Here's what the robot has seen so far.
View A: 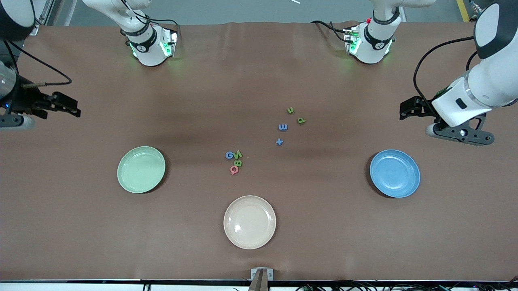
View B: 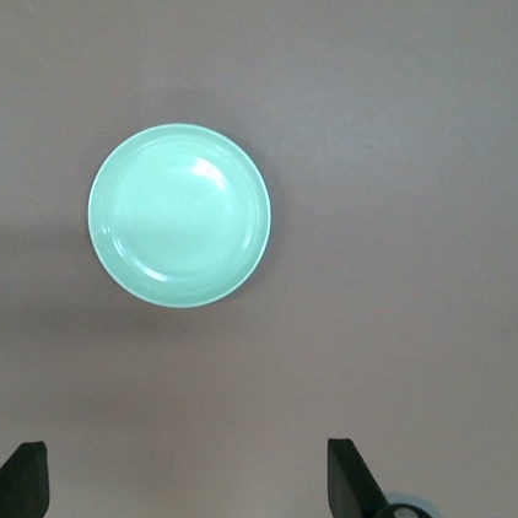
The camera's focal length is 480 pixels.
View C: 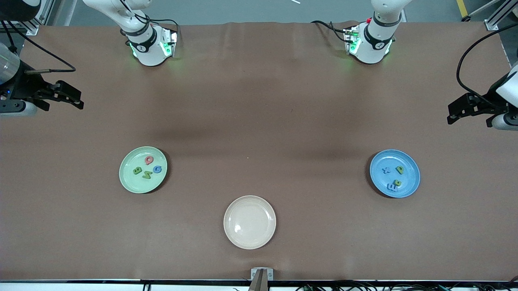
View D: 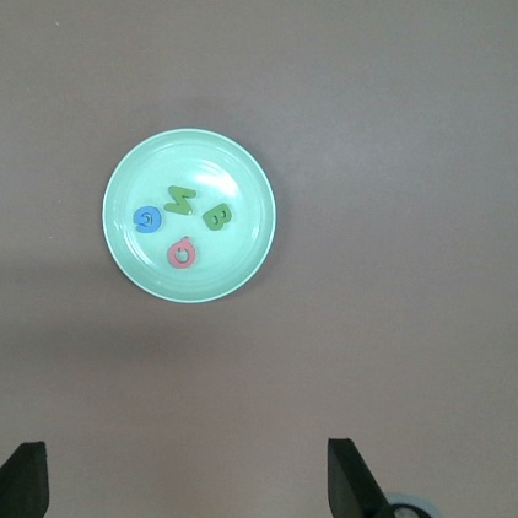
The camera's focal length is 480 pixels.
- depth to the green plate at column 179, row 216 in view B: 53.4cm
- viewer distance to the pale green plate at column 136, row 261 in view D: 56.7cm
